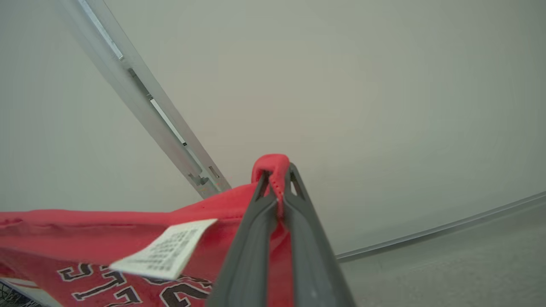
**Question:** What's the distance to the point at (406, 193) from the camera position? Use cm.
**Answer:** 51.4 cm.

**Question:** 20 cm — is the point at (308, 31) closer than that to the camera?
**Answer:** no

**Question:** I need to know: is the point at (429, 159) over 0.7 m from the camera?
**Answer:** no

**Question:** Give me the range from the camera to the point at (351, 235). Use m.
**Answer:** Close to 0.584 m.

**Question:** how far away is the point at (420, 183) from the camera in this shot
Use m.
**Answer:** Close to 0.499 m.

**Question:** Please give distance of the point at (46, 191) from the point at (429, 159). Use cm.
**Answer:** It comes to 96.6 cm.

